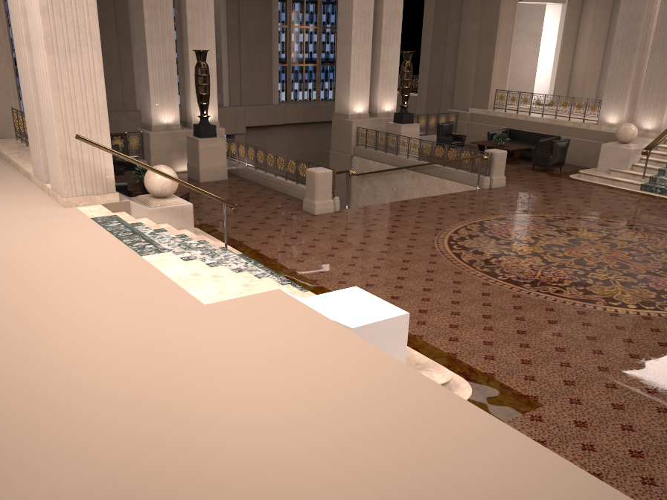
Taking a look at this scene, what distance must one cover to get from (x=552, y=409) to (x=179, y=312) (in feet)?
11.6

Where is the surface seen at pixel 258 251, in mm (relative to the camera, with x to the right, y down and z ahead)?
(-1179, 34, 10347)

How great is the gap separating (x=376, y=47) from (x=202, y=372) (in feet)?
53.3

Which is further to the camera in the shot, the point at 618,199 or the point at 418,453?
the point at 618,199

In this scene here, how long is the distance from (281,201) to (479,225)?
13.2 ft

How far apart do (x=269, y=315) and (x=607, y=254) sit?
286 inches

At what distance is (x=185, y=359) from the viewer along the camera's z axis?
15.5 ft

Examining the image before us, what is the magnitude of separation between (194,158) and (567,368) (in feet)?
34.7

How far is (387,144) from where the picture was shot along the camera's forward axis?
738 inches

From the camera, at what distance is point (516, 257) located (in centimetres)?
1051

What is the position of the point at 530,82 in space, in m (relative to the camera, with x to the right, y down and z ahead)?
(7.61, -6.44, 26.48)

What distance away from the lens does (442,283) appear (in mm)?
9238

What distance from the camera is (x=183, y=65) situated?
16.2 metres

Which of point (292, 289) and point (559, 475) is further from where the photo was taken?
point (292, 289)

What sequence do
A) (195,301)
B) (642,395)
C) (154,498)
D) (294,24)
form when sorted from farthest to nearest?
(294,24) → (642,395) → (195,301) → (154,498)

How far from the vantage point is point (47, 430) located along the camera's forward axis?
3.77 meters

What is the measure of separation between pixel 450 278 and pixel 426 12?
15830mm

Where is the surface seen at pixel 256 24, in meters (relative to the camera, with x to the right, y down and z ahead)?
(-2.72, -7.88, 23.95)

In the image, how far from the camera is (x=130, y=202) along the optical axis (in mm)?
9252

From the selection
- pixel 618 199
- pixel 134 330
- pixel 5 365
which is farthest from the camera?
pixel 618 199

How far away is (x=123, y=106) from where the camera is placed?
2198 cm

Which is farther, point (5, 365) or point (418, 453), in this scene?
point (5, 365)

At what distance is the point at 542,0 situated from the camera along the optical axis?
22169 millimetres
